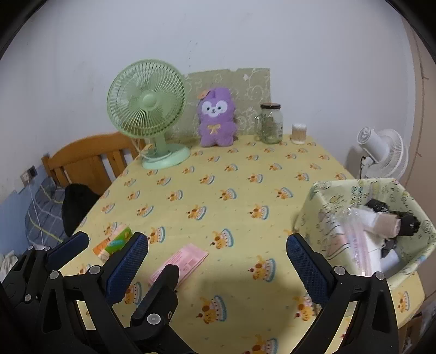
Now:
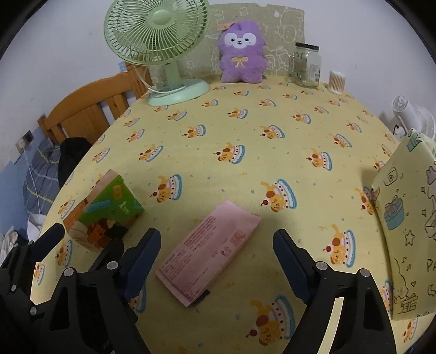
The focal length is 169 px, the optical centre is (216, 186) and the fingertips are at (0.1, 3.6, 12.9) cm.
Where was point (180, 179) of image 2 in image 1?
[164, 229]
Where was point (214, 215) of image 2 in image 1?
[181, 250]
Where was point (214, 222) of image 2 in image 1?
[181, 254]
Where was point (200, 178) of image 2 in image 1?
[176, 229]
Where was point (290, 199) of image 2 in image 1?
[229, 241]
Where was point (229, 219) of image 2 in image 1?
[189, 253]
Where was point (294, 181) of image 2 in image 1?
[235, 229]
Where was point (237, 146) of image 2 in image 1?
[201, 207]
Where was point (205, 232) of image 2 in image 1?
[175, 259]
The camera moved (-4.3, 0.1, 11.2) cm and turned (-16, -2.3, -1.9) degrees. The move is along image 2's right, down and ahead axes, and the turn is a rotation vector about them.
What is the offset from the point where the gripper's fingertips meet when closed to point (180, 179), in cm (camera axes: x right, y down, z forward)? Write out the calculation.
Same point in image 1: (164, 229)
Lens distortion: small
Without the rotation = (164, 229) rotated by (16, 2.3, 1.9) degrees = (172, 179)
Shift in x = 172 - 180 = -8 px, too small to triangulate
Depth by eye ≈ 18.7 cm
Right of the camera ≈ -4.1 cm
Down from the camera ≈ -0.9 cm
Offset = (right, down, depth) - fingertips = (-4.1, -0.9, 18.7) - (0.1, 3.6, 12.9) = (-4.2, -4.5, 5.8) cm
Between the fingers? no
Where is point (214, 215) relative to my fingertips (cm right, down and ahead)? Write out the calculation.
Same point in image 1: (181, 250)
Lens distortion: too large to triangulate
Depth by eye ≈ 14.3 cm
Right of the camera = (x - centre x) * depth / focal length = (214 - 216) * 14.3 / 169 = -0.2 cm
Down from the camera = (y - centre y) * depth / focal length = (215 - 186) * 14.3 / 169 = 2.5 cm
Offset = (right, down, depth) - fingertips = (-0.2, 2.5, 14.3) - (0.1, 3.6, 12.9) = (-0.3, -1.1, 1.4) cm
Between the fingers? no
